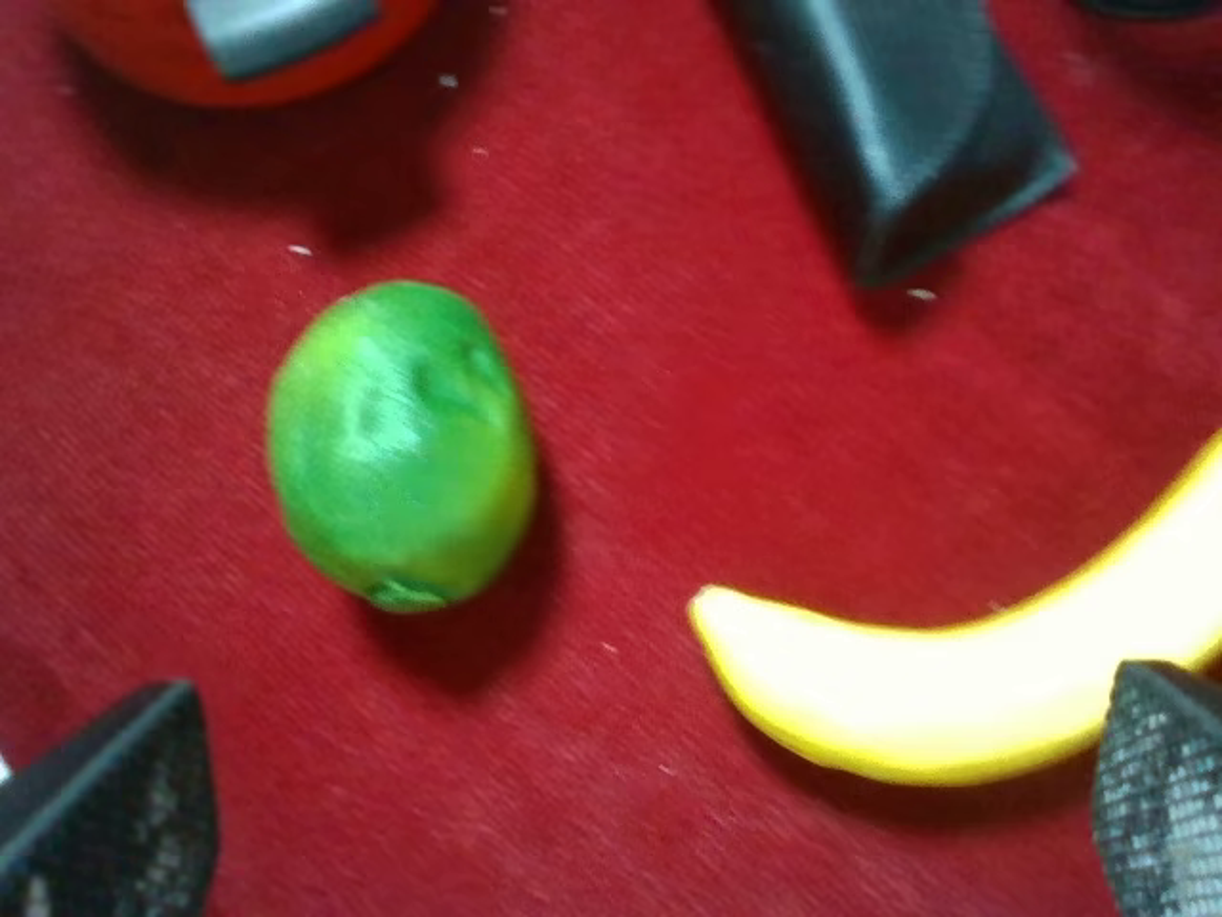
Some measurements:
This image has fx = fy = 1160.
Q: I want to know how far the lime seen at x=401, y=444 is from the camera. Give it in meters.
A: Approximately 0.260 meters
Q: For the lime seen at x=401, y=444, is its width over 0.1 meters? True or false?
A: False
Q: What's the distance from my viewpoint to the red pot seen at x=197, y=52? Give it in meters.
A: Approximately 0.321 meters
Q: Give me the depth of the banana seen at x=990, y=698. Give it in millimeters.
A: Approximately 262 millimeters
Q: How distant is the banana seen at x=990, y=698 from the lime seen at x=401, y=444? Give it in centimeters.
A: Approximately 14.3 centimeters
